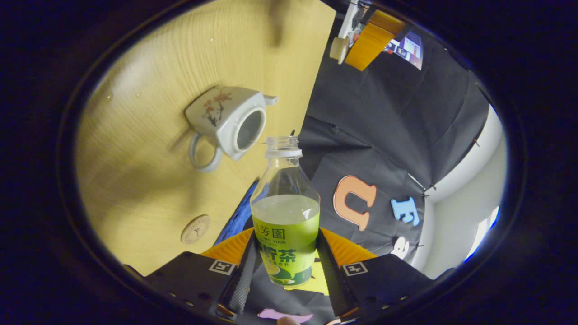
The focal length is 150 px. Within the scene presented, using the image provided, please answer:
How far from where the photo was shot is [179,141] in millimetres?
137

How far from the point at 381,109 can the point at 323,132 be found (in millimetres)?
473

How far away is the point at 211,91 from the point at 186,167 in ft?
0.41

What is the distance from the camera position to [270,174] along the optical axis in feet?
0.38

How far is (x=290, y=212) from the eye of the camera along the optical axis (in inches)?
3.94

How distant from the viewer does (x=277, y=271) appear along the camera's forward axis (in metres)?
0.11

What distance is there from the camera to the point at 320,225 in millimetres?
663

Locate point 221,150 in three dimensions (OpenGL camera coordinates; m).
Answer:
(-0.066, 0.017, -0.127)

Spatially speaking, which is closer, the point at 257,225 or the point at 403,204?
the point at 257,225

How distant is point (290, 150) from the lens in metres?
0.11

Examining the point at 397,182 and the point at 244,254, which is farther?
the point at 397,182

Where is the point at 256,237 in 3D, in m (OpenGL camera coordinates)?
(-0.032, -0.076, -0.119)

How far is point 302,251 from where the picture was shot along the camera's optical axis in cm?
10.3

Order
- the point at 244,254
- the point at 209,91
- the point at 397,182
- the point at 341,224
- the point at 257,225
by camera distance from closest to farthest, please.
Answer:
the point at 244,254, the point at 257,225, the point at 209,91, the point at 341,224, the point at 397,182

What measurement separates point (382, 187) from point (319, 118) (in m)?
0.76

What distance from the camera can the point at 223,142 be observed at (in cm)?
11.7

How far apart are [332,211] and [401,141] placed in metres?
0.84

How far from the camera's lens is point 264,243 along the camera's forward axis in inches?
4.12

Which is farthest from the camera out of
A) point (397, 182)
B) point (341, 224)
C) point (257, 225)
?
point (397, 182)

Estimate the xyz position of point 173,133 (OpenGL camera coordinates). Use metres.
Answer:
(-0.135, 0.042, -0.122)

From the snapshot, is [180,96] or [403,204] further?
[403,204]

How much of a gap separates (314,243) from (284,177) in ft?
0.24

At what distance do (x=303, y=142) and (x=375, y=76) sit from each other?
2.616ft
